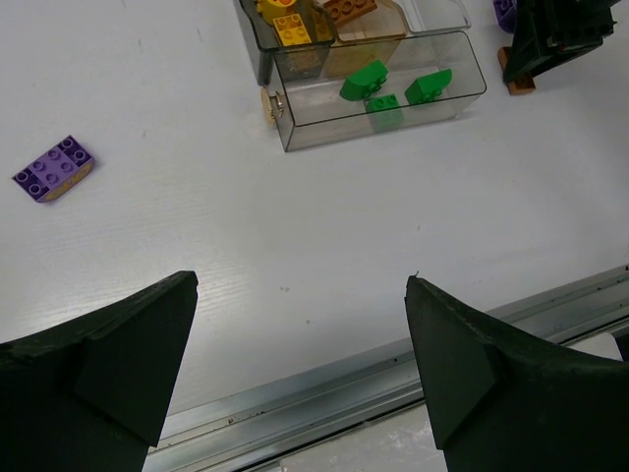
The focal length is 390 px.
Compute the lateral displacement of the small purple studded brick at (64, 166) from the center of the fingertips. A rough figure will do.
225 mm left

Would the gripper still be short of the small purple studded brick at (64, 166) after advancing 410 mm in the direction it points? Write 1 for yes and 0 for no.
0

